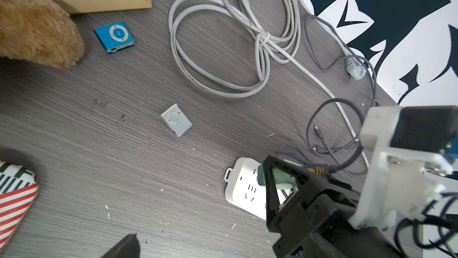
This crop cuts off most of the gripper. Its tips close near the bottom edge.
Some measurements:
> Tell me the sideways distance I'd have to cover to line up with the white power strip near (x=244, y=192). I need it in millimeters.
40 mm to the right
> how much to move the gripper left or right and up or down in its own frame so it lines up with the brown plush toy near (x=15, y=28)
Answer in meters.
0.19 m to the left, 0.11 m up
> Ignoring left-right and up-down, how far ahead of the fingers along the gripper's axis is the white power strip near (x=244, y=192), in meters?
About 0.15 m
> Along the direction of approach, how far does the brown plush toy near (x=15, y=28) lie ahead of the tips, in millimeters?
About 127 mm
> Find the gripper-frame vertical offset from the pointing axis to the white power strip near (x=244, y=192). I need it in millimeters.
91 mm down
